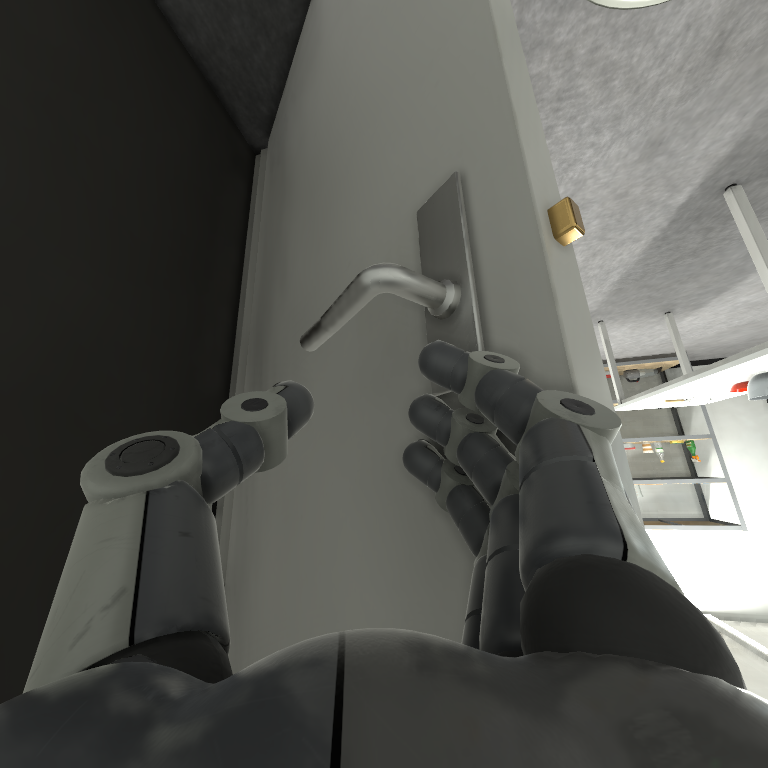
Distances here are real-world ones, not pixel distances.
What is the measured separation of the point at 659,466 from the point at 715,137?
11.650 feet

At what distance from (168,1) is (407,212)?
3.537ft

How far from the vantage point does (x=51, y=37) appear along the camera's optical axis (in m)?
0.514

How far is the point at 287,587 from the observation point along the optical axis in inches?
14.22

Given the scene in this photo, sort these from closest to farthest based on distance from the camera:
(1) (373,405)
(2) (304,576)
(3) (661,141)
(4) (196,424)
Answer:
1. (1) (373,405)
2. (2) (304,576)
3. (4) (196,424)
4. (3) (661,141)

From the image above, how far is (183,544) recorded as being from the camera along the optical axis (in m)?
0.068

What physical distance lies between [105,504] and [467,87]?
0.998 ft

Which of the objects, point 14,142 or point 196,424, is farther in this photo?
point 196,424

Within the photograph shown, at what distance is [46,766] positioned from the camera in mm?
26

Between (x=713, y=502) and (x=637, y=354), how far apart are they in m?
1.778

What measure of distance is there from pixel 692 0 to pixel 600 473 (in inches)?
56.16

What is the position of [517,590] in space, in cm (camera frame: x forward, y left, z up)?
(7.0, -3.1, -4.9)

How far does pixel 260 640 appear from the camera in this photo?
0.417 meters

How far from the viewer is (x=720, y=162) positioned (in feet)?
3.866

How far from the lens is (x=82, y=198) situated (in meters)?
0.535

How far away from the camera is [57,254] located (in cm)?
49.2

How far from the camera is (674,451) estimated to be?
3.404 metres

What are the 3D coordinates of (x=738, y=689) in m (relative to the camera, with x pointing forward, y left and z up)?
(0.030, -0.036, -0.031)

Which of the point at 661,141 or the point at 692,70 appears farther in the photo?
the point at 661,141

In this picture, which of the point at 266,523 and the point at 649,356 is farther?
the point at 649,356

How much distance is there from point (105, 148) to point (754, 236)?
7.029 feet

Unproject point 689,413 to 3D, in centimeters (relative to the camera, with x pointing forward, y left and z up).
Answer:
(346.3, -357.7, -34.5)

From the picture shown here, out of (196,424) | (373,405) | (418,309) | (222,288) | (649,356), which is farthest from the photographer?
(649,356)
